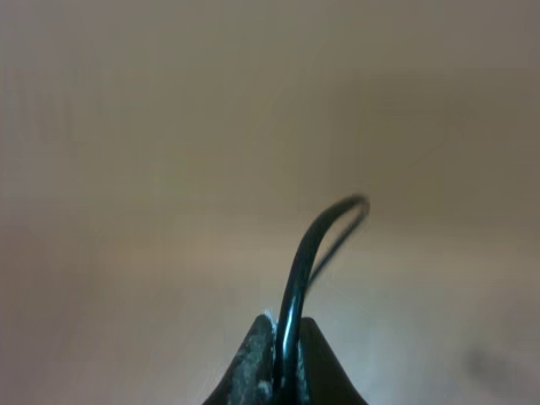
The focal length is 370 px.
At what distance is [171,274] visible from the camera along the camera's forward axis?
53.8 cm

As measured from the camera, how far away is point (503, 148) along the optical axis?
1.149ft

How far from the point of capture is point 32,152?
0.453 meters

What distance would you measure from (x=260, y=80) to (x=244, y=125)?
0.058 m

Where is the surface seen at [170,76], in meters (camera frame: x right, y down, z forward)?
(-0.088, -0.113, 0.336)

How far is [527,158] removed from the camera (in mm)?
355

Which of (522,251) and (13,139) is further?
(522,251)

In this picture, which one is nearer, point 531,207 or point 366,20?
point 366,20

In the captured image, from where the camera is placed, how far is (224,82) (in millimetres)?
334

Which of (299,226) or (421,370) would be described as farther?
(299,226)

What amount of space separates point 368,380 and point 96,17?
445mm

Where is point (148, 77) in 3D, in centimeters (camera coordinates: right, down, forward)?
(-10.9, -11.3, 34.1)

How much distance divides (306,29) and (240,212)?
0.271m

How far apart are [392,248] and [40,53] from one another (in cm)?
44.9

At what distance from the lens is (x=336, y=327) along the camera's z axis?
457mm

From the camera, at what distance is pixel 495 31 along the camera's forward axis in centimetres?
26.0

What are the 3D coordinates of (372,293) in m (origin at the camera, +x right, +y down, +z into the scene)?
(0.132, 0.117, 0.473)

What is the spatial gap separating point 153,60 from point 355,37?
172mm

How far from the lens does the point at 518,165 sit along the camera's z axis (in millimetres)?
365

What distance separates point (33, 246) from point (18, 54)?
0.368m

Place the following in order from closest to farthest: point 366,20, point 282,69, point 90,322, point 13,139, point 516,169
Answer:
point 366,20, point 282,69, point 516,169, point 13,139, point 90,322

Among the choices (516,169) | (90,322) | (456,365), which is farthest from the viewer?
(90,322)

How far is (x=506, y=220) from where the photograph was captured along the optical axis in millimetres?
438
